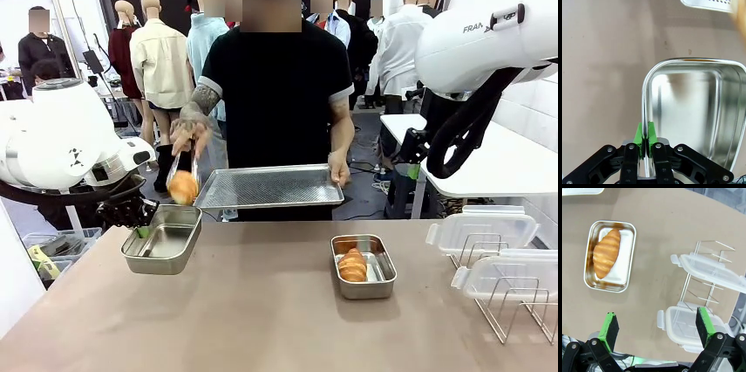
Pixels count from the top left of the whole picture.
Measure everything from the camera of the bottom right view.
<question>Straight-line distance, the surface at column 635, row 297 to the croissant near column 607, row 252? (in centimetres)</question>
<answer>About 16.1cm.</answer>
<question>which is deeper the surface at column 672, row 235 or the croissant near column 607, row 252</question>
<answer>The surface at column 672, row 235.</answer>
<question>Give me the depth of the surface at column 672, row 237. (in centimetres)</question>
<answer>About 40.7cm.</answer>
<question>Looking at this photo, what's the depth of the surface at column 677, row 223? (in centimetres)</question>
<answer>About 40.3cm.</answer>
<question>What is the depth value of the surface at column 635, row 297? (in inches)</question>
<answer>About 16.7in.</answer>
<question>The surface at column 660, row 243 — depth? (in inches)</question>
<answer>About 16.1in.</answer>
